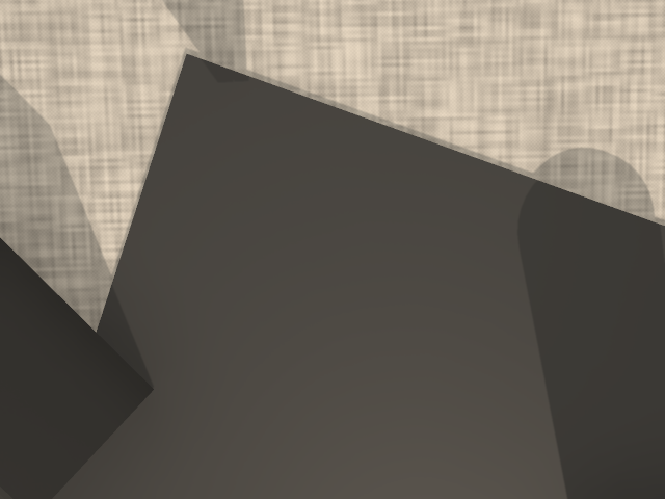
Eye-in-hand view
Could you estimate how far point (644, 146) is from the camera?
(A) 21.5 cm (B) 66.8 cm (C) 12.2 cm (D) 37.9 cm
(A) 21.5 cm
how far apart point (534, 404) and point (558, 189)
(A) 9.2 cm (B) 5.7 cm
(A) 9.2 cm
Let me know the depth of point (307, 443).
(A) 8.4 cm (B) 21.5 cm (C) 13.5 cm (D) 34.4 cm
(B) 21.5 cm
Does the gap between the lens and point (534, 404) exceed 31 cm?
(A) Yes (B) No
(B) No
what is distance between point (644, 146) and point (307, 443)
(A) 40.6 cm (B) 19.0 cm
(B) 19.0 cm
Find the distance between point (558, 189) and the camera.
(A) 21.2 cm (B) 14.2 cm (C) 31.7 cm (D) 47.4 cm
(A) 21.2 cm
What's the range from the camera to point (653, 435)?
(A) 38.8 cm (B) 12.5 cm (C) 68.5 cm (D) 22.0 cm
(D) 22.0 cm
